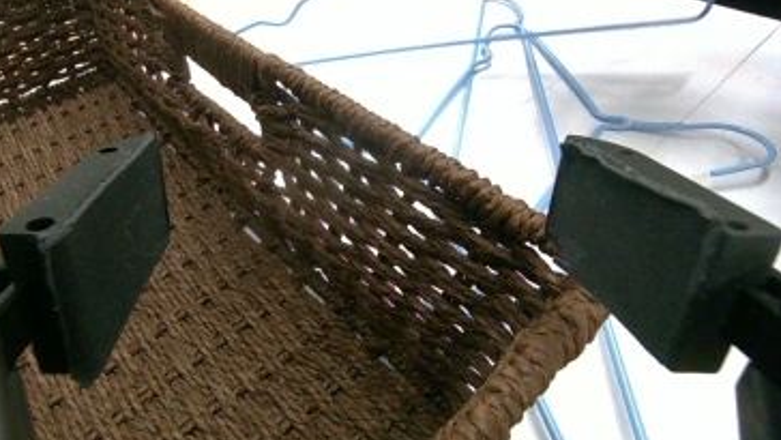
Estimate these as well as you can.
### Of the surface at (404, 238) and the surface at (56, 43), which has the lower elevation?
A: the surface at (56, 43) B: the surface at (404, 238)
A

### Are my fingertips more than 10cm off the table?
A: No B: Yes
B

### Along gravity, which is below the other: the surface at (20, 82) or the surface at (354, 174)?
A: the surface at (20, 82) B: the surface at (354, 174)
A

